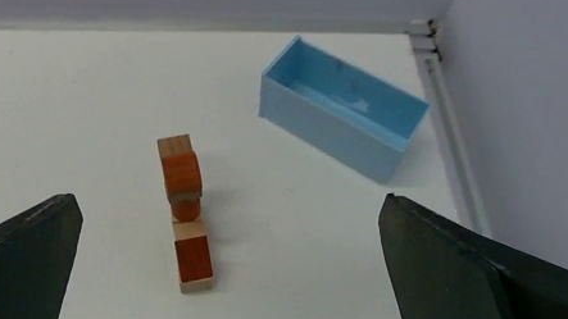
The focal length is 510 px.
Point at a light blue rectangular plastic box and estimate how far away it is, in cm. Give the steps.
Pixel: (328, 136)
Endpoints: (263, 71), (409, 146)
Size in pixels = √((409 − 263)² + (146 − 71)²) = 164 px
Physical size ≈ 18.6 cm
Distance = focal length × physical size ÷ size in pixels = 510 × 18.6 ÷ 164 = 57.8 cm
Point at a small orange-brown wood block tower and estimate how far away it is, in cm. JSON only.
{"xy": [181, 173], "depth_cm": 41.9}
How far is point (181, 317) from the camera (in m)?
0.47
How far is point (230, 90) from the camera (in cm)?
62.1
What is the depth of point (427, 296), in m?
0.11
